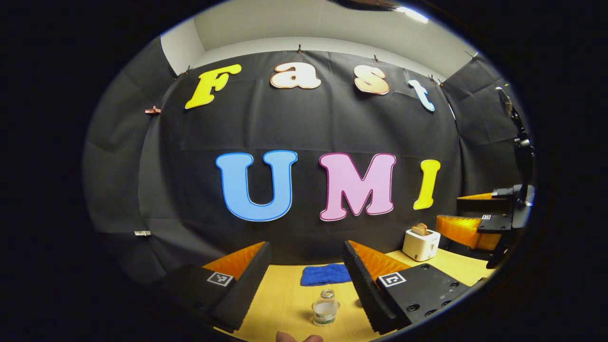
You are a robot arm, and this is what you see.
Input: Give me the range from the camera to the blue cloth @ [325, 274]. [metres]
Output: 0.533 meters
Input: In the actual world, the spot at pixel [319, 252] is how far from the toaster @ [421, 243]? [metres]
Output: 0.507 meters
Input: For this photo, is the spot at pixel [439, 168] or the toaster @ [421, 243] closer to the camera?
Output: the toaster @ [421, 243]
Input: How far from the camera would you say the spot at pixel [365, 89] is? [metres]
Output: 0.617 meters
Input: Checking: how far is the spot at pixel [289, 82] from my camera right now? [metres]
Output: 0.587 meters
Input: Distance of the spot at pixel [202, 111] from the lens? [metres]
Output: 0.541 meters
